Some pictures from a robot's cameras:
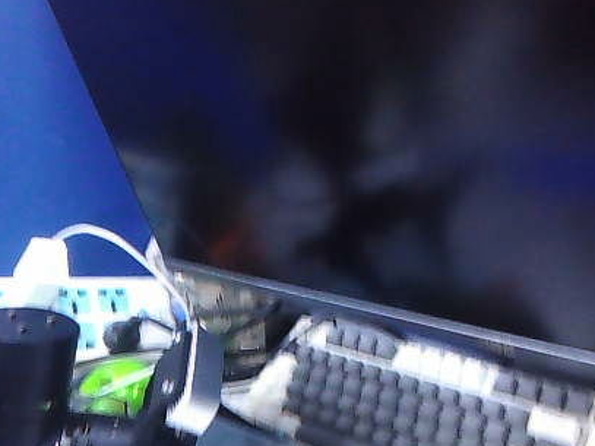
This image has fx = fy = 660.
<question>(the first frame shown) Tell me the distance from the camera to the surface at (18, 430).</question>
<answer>0.392 m</answer>
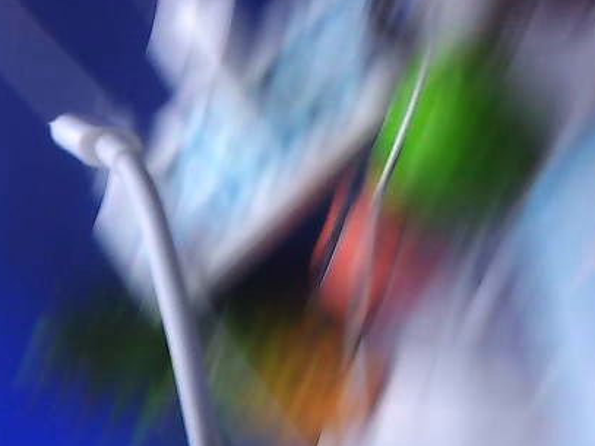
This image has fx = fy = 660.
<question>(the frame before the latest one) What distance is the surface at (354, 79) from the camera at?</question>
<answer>0.349 m</answer>
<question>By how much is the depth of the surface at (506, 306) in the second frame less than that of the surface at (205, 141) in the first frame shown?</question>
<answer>0.119 m</answer>
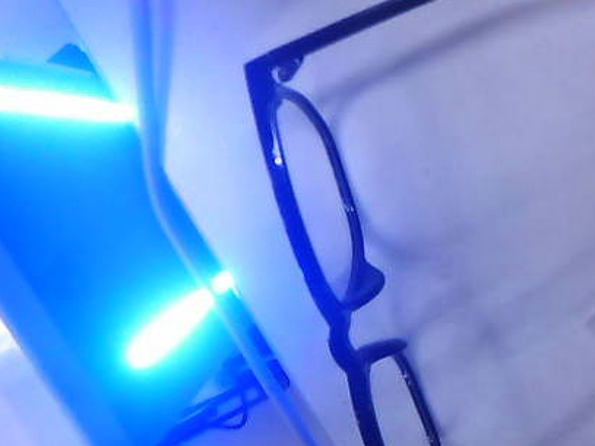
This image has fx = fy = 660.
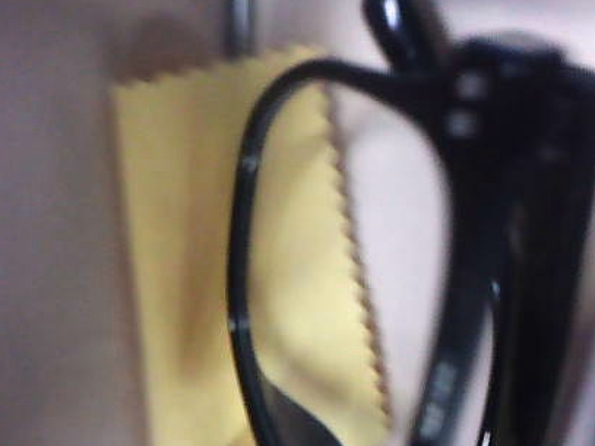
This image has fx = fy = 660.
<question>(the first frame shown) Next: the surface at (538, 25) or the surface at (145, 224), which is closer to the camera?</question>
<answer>the surface at (538, 25)</answer>
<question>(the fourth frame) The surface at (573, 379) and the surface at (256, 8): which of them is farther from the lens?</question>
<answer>the surface at (256, 8)</answer>
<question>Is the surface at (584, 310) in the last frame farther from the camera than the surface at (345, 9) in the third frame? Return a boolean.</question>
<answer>false</answer>
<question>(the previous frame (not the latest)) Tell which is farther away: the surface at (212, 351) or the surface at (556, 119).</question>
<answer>the surface at (212, 351)</answer>
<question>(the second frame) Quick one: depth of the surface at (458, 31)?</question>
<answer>0.369 m</answer>
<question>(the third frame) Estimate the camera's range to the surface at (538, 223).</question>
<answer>0.190 m</answer>
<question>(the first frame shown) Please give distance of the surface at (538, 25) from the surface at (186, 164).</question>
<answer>0.274 m</answer>
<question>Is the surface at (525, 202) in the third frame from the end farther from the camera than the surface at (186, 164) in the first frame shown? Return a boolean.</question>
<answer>false</answer>
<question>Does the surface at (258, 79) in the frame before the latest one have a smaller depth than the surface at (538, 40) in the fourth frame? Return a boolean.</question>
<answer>false</answer>
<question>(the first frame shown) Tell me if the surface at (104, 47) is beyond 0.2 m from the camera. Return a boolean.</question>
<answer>true</answer>
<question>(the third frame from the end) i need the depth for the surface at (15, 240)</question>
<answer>0.445 m</answer>
